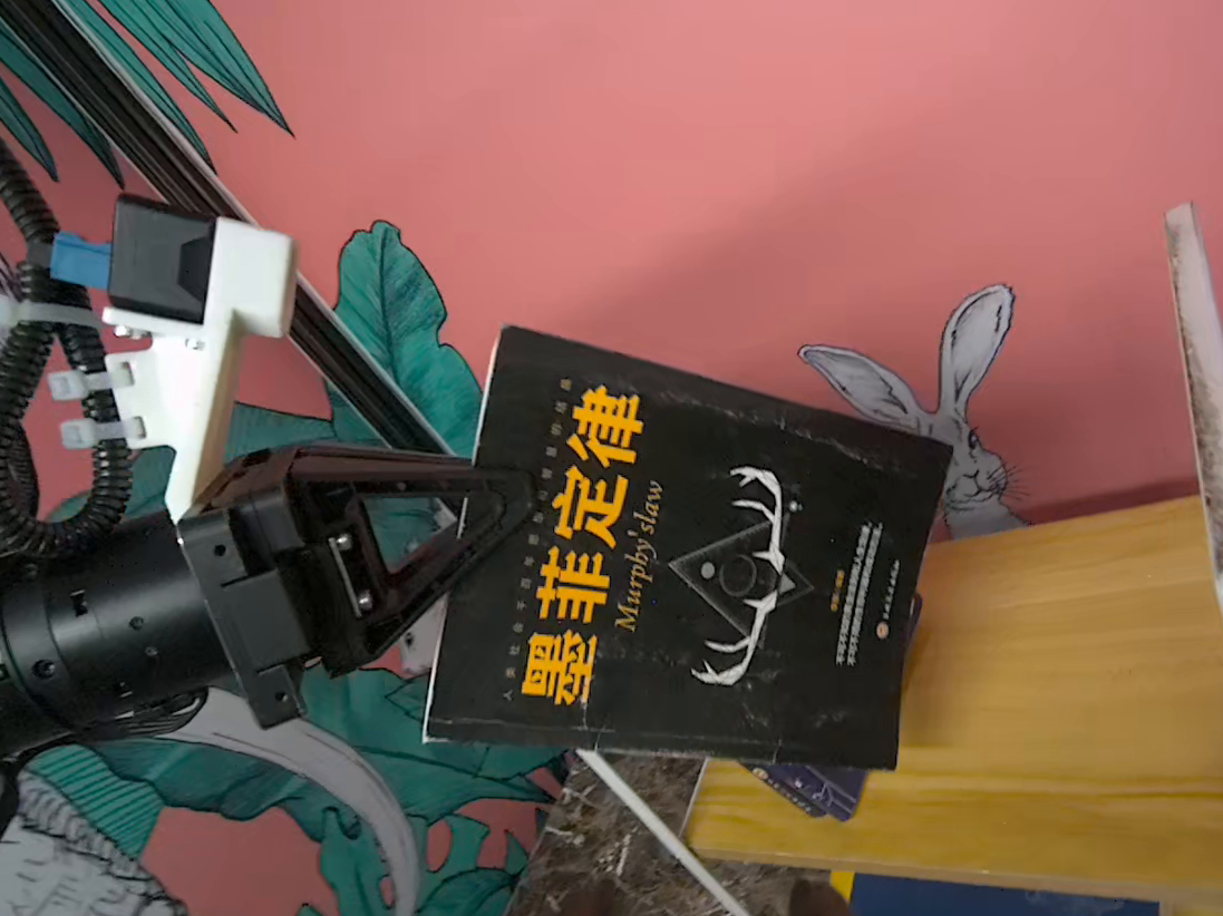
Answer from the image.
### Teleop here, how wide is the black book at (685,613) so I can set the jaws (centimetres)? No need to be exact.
About 18 cm

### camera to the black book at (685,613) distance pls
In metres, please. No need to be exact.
About 0.31 m

